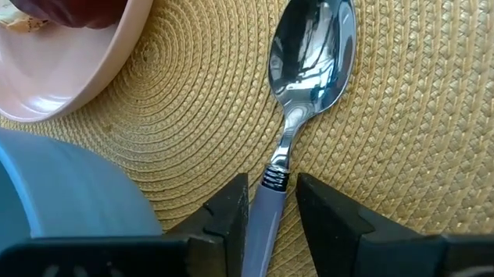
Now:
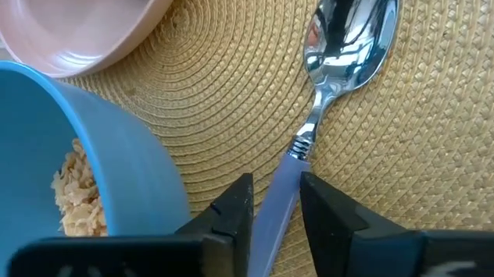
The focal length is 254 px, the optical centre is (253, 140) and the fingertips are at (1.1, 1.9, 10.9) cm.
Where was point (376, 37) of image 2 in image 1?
[335, 59]
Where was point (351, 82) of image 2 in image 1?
[317, 105]
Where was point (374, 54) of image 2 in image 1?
[335, 76]
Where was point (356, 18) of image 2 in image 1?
[312, 42]
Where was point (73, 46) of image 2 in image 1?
[50, 88]
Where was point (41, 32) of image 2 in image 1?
[21, 76]
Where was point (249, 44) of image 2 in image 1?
[217, 71]
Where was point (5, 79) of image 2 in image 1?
out of view
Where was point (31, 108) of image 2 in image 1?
out of view
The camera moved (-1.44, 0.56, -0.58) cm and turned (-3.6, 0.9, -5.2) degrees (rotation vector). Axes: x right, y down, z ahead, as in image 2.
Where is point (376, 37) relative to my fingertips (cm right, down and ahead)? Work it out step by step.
In image 1: (335, 59)
Lens distortion: small
Without the rotation = (335, 59) rotated by (3.6, -0.9, 5.2) degrees = (340, 49)
Shift in x = 340 - 376 = -36 px
Pixels from centre = 340 - 253 = 87 px
Depth = (focal length * move right - pixels from centre * move ahead) / shift = (254 * (-1.44) - 87 * (-0.58)) / (-36) = (-365.76 - (-50.46)) / (-36) = -315.3 / (-36) = 8.8 cm
Right of the camera = (x - centre x) * depth / focal length = (376 - 253) * 8.8 / 254 = 4.3 cm
Down from the camera = (y - centre y) * depth / focal length = (37 - 140) * 8.8 / 254 = -3.6 cm
From the fingertips = (right, down, depth) - fingertips = (4.3, -3.6, 8.8) - (1.1, 1.9, 10.9) = (3.2, -5.5, -2.1) cm
Would closing now pinch that exact spot? no
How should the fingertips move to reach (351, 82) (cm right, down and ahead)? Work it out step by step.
In image 1: (317, 105)
Lens distortion: small
Without the rotation = (317, 105) rotated by (3.6, -0.9, 5.2) degrees = (317, 95)
Shift in x = 317 - 351 = -34 px
Pixels from centre = 317 - 253 = 64 px
Depth = (focal length * move right - pixels from centre * move ahead) / shift = (254 * (-1.44) - 64 * (-0.58)) / (-34) = (-365.76 - (-37.12)) / (-34) = -328.64 / (-34) = 9.7 cm
Right of the camera = (x - centre x) * depth / focal length = (351 - 253) * 9.7 / 254 = 3.7 cm
Down from the camera = (y - centre y) * depth / focal length = (82 - 140) * 9.7 / 254 = -2.2 cm
From the fingertips = (right, down, depth) - fingertips = (3.7, -2.2, 9.7) - (1.1, 1.9, 10.9) = (2.6, -4.1, -1.2) cm
Would closing now pinch that exact spot? no
